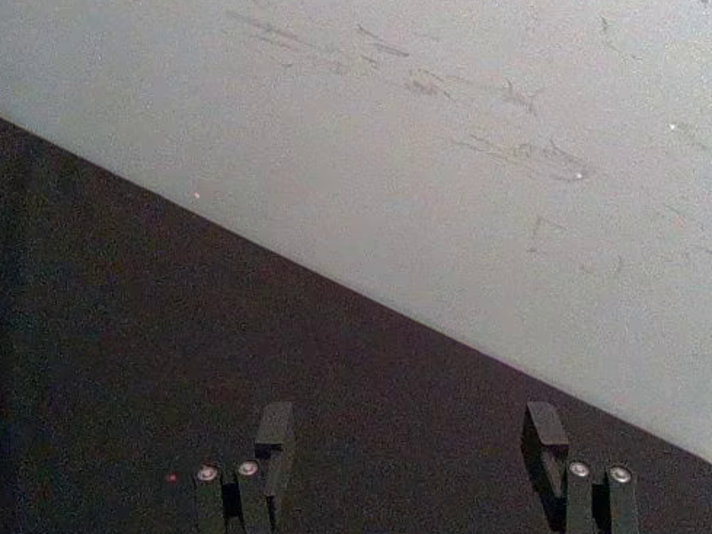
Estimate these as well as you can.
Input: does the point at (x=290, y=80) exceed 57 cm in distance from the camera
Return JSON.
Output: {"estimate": false}
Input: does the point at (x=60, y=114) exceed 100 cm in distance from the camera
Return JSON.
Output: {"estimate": false}
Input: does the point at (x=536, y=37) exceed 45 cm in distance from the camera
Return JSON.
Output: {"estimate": false}
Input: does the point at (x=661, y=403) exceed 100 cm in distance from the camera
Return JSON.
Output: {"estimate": false}
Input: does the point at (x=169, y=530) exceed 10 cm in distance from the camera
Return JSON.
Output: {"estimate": true}
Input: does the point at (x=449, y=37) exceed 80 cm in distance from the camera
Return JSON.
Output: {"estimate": false}
